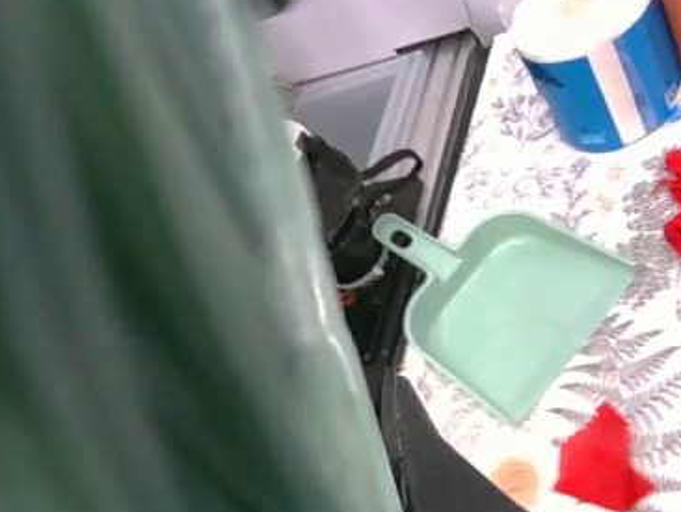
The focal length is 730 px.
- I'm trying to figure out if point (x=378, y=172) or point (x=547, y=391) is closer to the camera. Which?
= point (x=547, y=391)
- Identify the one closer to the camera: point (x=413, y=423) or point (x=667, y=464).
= point (x=413, y=423)
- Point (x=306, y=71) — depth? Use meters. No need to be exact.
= 0.92
